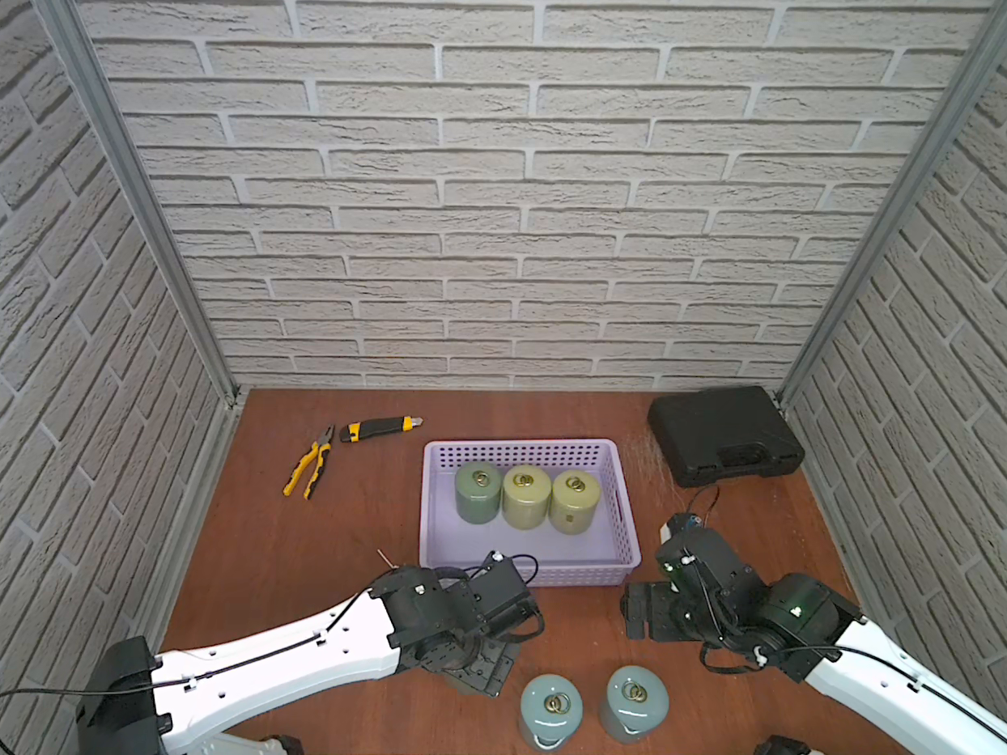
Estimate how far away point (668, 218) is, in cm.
97.3
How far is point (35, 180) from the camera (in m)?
0.714
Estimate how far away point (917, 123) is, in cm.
85.3
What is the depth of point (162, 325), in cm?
101.8
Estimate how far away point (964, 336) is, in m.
0.812
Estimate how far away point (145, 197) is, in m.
0.916
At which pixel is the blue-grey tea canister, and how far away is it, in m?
(553, 706), 0.746 m
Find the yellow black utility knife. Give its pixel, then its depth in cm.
(354, 432), 113.8 cm
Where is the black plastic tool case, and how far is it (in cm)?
(703, 438), 107.3 cm
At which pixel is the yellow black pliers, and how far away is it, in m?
(322, 447), 1.117 m
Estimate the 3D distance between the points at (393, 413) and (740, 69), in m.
0.795
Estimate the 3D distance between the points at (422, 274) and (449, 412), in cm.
28.6
